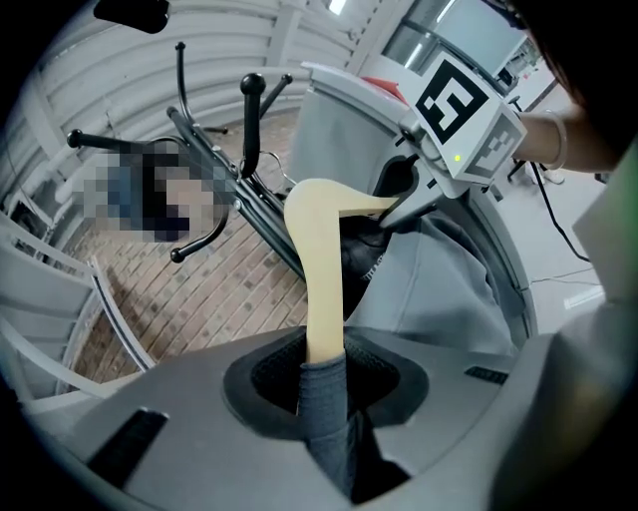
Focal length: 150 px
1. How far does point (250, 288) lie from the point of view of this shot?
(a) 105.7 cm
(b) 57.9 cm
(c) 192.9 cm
(b)
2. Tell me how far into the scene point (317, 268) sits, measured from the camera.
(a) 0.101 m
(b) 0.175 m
(a)
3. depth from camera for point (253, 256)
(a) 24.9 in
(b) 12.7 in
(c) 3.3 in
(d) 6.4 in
(a)
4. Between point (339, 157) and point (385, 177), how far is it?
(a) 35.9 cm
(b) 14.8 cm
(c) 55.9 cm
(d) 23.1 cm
(d)
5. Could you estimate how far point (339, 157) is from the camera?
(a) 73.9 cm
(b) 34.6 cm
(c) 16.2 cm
(b)
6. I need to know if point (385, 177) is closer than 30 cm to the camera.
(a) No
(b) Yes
(b)
